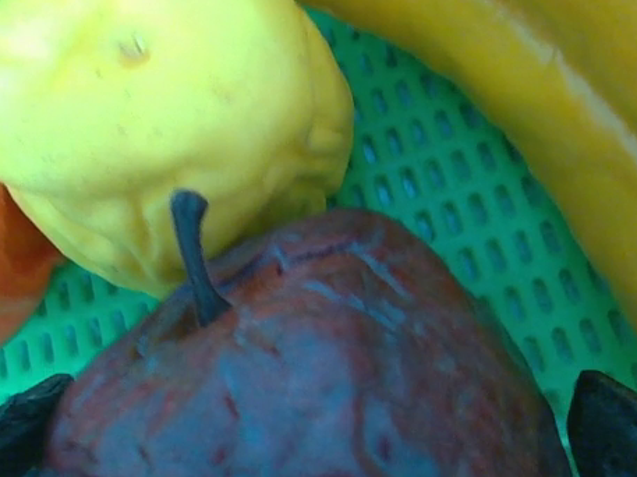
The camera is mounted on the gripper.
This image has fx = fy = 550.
If only the left half of the picture were kept, would the yellow fruit at (156, 92) be cropped out?
No.
If a person has spotted the dark red apple at (310, 399), is looking leftward in the picture the right advice for finding the yellow fruit at (156, 92)?
Yes.
